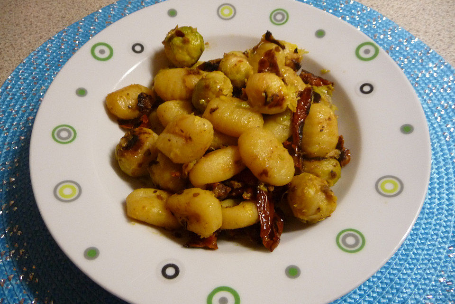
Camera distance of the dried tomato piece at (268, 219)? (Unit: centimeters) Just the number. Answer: 32.5
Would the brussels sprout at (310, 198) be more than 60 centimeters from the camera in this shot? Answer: no
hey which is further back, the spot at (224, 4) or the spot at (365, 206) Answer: spot at (224, 4)
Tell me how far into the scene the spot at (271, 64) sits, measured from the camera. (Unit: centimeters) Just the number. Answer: 35.2
